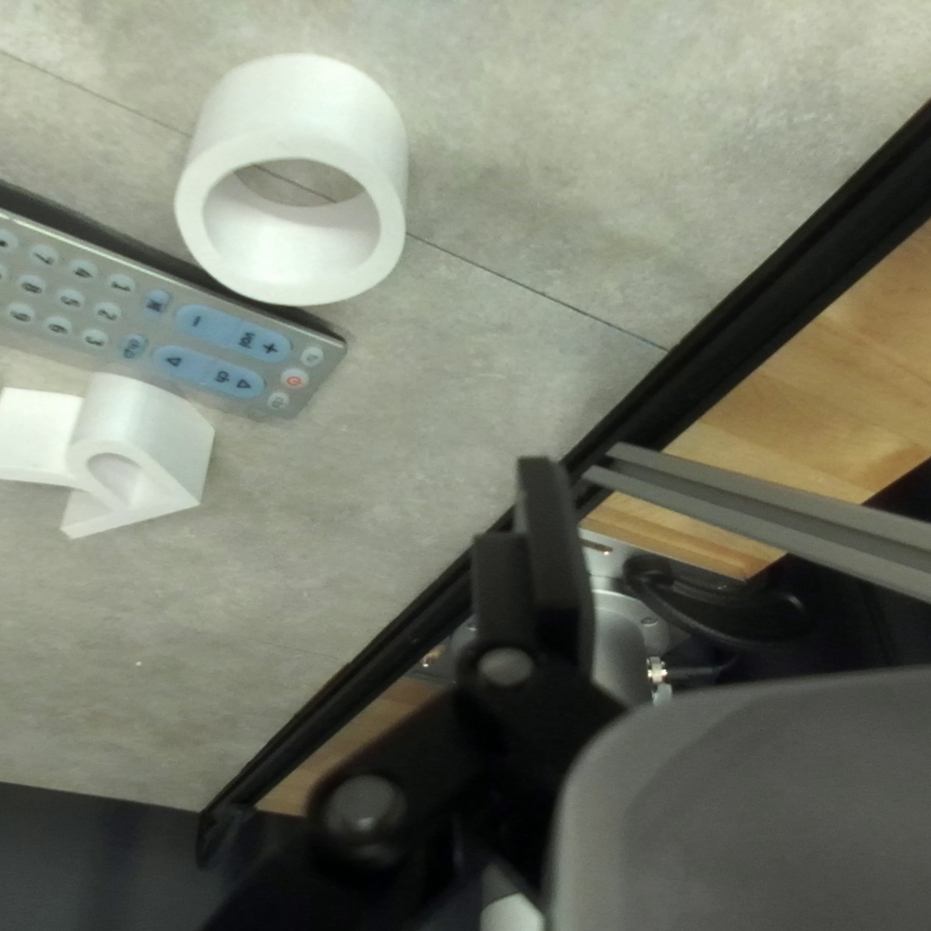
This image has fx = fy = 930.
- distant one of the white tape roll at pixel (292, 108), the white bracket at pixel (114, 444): white bracket
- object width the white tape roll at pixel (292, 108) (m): 0.06
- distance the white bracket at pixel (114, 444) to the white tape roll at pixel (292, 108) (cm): 15
